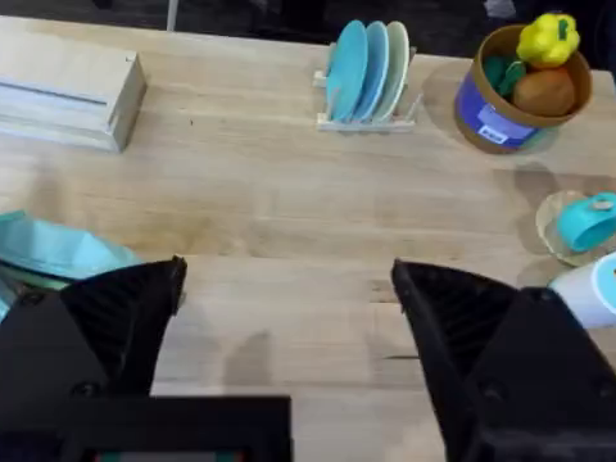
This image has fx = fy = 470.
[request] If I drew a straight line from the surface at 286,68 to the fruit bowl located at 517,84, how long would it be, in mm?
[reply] 283 mm.
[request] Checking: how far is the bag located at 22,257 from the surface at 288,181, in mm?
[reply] 292 mm.
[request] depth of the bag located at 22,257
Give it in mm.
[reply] 424 mm.
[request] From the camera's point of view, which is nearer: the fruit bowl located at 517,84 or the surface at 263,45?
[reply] The fruit bowl located at 517,84.
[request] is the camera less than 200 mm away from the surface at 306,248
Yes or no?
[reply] No.
